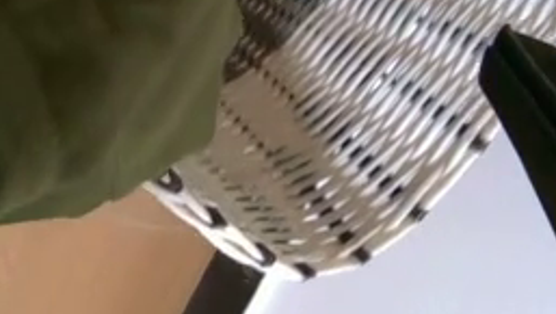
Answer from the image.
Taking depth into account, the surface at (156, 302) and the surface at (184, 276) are 4.8 centimeters apart.
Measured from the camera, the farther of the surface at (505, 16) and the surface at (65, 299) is the surface at (65, 299).
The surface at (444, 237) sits 79.8 centimeters from the camera.
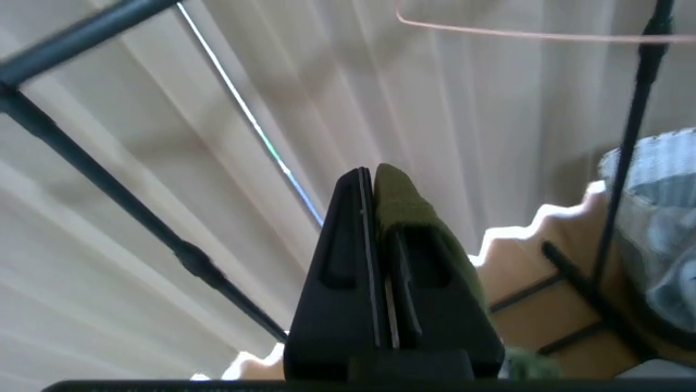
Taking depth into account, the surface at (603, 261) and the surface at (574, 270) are 19.9 centimeters apart.
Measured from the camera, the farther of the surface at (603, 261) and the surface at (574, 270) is the surface at (574, 270).
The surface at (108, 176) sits 38.8 centimeters from the camera.
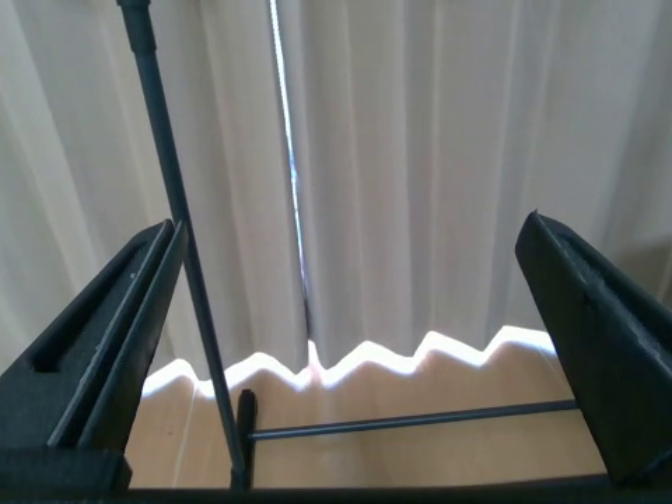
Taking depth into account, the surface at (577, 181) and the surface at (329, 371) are 65.2 centimeters apart.
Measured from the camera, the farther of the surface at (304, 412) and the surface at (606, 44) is the surface at (304, 412).
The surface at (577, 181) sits 89.6 centimeters from the camera.
